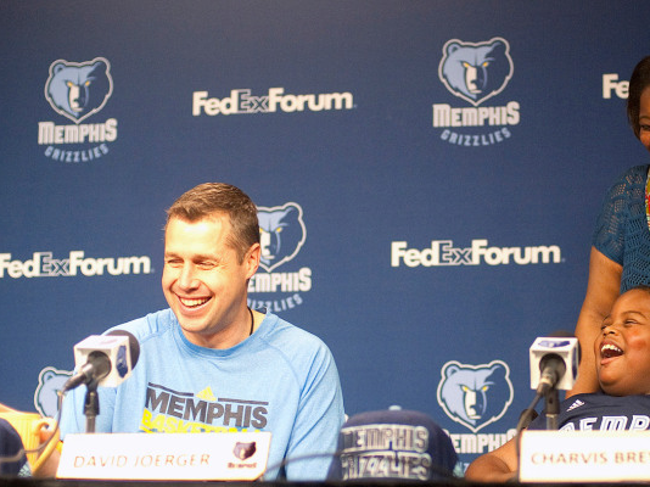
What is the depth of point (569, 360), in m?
1.512
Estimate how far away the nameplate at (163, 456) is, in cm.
132.6
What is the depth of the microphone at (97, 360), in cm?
158.7
